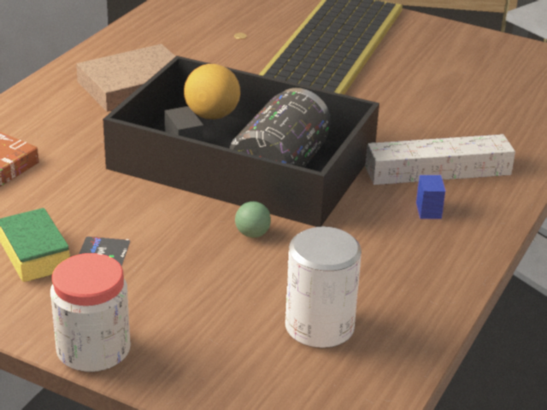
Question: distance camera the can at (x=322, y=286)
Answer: The estimated depth of the can at (x=322, y=286) from the camera is 1.1 metres.

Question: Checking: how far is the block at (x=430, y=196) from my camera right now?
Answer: The block at (x=430, y=196) lies at roughly 1.4 metres from the camera.

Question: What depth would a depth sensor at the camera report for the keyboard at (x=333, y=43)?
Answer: The estimated depth of the keyboard at (x=333, y=43) from the camera is 1.8 metres.

